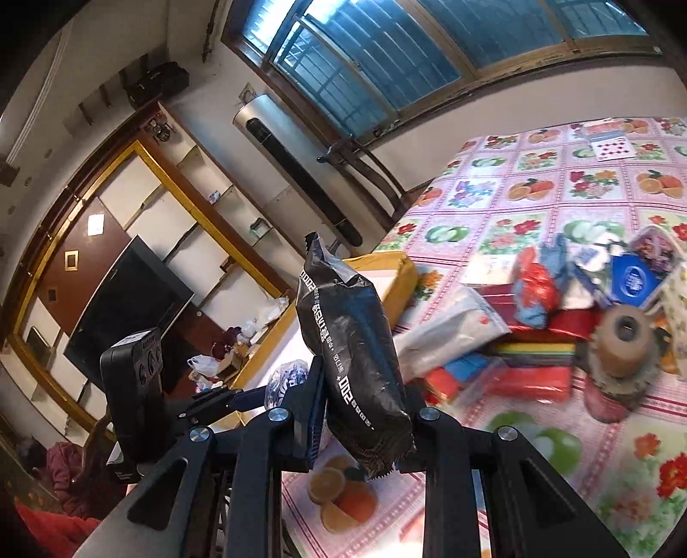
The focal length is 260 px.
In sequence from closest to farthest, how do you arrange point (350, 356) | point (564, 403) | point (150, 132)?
point (350, 356), point (564, 403), point (150, 132)

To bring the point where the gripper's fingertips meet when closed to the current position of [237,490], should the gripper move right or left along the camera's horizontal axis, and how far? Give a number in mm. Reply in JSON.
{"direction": "left", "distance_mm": 28}

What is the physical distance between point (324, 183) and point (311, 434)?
6.687ft

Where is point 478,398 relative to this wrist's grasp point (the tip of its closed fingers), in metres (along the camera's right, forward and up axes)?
(0.112, 0.072, -0.054)

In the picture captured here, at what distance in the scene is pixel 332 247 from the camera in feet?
7.860

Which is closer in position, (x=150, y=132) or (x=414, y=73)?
(x=414, y=73)

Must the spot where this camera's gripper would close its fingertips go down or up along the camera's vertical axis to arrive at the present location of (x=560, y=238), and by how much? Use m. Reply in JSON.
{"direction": "up", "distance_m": 0.083}

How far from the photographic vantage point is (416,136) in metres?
1.413

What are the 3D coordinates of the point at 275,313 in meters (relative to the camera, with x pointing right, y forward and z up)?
(-0.571, 1.958, -0.133)

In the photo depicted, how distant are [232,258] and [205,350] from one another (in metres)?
0.806

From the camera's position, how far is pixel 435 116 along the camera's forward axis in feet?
3.971

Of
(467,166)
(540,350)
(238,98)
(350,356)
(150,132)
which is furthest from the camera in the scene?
(238,98)

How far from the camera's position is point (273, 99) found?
1721mm

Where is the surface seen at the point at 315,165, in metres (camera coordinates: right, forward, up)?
(-0.269, 1.842, 1.002)

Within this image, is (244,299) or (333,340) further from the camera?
(244,299)

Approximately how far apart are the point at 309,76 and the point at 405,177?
1260 mm

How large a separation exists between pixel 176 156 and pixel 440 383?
7.973 ft

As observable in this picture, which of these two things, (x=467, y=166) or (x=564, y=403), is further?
(x=467, y=166)

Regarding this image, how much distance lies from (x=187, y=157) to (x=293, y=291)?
1483mm

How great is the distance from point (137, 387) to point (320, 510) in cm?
20.4

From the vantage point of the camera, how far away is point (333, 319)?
0.353 feet

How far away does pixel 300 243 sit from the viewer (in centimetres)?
227.6

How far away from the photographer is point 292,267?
7.447ft

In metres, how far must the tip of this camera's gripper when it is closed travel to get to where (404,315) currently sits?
0.233

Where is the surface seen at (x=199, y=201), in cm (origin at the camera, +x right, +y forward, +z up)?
(-119.5, 174.4, 74.6)

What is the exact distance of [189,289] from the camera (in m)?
1.753

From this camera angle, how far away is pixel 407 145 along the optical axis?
1.521 meters
